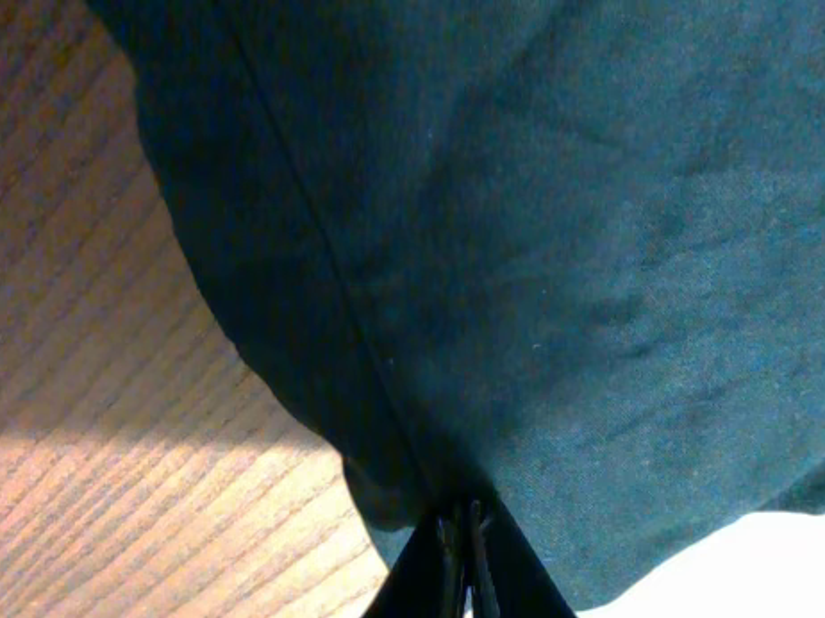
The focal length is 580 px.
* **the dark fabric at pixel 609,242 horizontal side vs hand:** right
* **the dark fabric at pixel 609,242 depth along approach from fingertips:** 0.7 in
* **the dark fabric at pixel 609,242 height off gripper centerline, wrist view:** 1.7 in up
